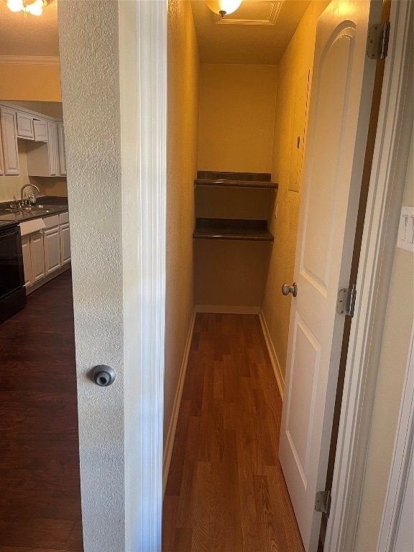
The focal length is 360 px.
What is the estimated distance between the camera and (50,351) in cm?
308

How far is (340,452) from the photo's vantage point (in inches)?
49.1

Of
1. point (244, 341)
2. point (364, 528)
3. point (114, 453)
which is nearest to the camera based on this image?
point (114, 453)

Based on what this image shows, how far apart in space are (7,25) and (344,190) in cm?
383

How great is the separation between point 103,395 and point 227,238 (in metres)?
2.63

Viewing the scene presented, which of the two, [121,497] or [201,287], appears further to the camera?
[201,287]

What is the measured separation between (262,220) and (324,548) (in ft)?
9.68

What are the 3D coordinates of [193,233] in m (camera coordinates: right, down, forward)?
(-0.12, -0.39, 3.35)

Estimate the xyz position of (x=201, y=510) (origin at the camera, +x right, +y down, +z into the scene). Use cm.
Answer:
(-2, 106, 163)

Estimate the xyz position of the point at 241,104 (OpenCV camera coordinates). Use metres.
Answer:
(0.34, -1.72, 3.62)

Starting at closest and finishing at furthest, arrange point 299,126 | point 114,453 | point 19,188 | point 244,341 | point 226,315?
1. point 114,453
2. point 299,126
3. point 244,341
4. point 226,315
5. point 19,188

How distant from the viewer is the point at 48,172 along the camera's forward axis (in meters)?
5.62

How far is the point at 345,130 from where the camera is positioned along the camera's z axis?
1188 mm

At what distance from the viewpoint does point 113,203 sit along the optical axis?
78 cm

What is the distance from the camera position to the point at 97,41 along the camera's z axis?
2.35ft

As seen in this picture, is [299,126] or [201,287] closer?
[299,126]

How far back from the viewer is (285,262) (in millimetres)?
2676

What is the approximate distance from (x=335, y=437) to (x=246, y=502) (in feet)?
1.90

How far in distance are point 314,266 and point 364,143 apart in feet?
1.72

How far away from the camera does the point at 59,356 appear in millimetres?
3008

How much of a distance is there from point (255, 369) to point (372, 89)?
7.45 ft

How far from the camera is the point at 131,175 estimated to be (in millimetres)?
833

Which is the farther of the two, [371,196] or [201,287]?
[201,287]
